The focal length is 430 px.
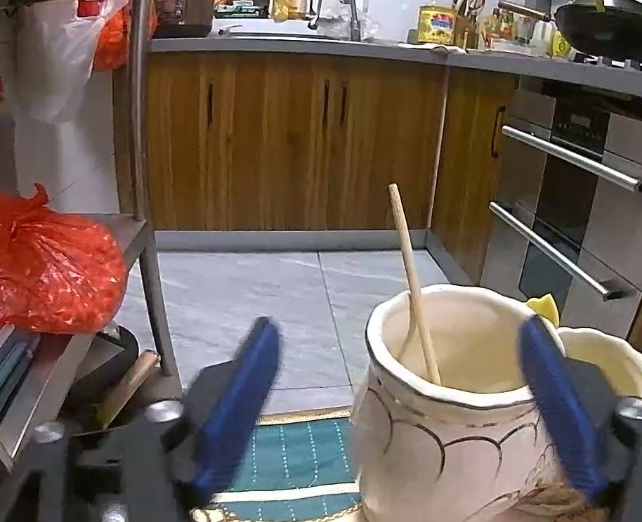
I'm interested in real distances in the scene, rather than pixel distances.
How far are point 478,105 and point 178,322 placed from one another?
1.120 metres

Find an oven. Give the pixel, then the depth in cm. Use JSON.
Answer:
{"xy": [584, 193], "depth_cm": 74.7}

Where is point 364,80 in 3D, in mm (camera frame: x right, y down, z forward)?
(139, -619, 1392)

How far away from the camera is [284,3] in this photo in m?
1.716

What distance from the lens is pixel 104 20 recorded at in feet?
2.182

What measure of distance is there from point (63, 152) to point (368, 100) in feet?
3.315

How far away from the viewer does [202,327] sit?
48.43 inches

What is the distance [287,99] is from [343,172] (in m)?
0.334

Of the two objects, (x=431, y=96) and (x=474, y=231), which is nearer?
(x=474, y=231)

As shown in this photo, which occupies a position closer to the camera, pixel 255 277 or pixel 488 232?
pixel 488 232

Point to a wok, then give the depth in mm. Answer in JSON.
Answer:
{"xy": [612, 28], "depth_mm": 785}

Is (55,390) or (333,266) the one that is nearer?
(55,390)

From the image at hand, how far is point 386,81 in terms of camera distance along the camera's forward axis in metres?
1.401

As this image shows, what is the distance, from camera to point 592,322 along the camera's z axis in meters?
0.738

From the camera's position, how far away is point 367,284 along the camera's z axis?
148.2 centimetres

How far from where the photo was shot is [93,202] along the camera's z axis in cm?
125.3

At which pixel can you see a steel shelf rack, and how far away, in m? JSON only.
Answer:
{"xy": [142, 179], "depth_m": 0.696}

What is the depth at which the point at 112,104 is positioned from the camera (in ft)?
4.358

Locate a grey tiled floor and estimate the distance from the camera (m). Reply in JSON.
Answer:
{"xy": [275, 291], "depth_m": 1.423}

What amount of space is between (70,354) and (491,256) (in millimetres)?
1083

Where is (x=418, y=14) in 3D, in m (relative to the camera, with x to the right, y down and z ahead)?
(0.420, -1.142, 1.736)
